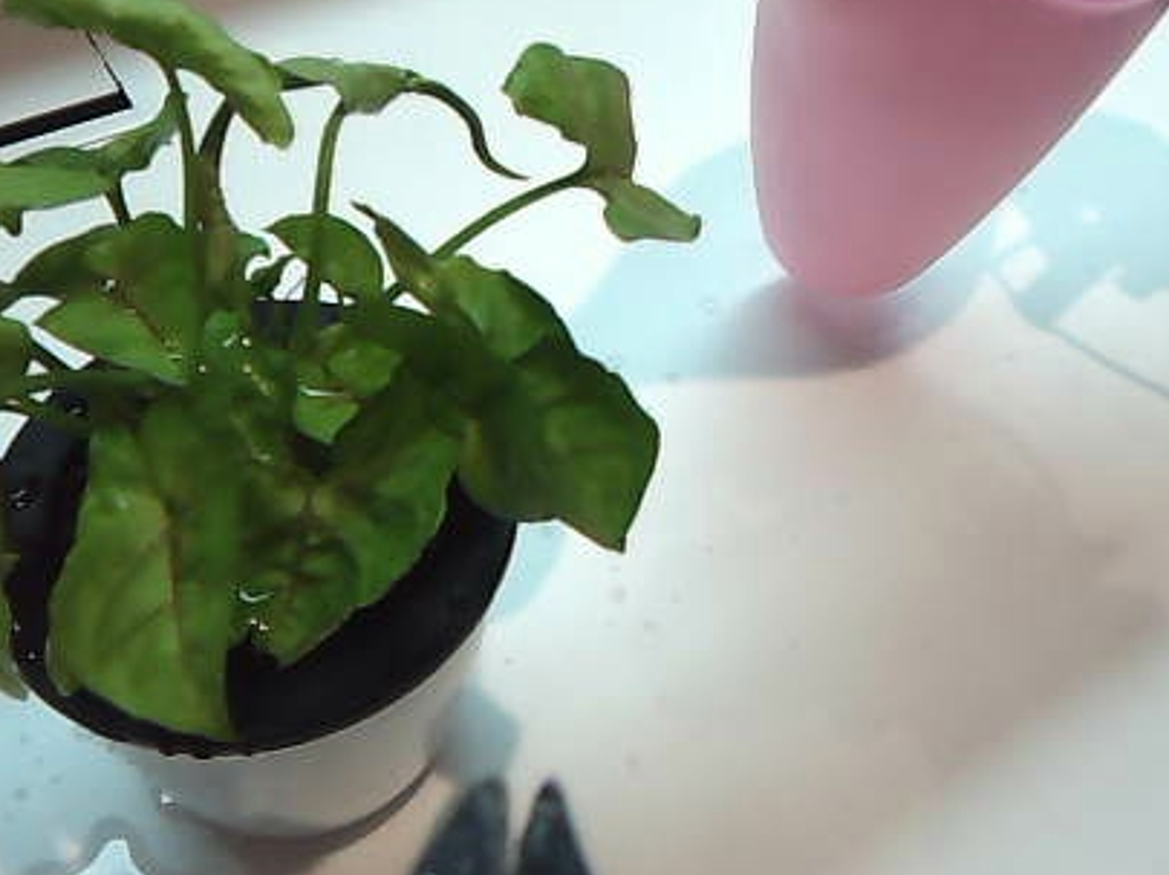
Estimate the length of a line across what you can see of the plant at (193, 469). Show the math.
True span ≈ 12.7 cm
Opposite edges: (156, 722), (256, 54)
Span in the image = √((256 - 156)² + (722 - 54)²) = 675 px
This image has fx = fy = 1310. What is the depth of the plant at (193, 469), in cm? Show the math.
Distance = focal length × true span / span in the image = 1310 × 12.7 / 675 = 24.6 cm
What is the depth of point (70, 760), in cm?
42.0
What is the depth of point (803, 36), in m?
0.413
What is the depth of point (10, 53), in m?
0.636
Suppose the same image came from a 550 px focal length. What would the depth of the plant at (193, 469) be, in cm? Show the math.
Distance = focal length × true span / span in the image = 550 × 12.7 / 675 = 10.3 cm
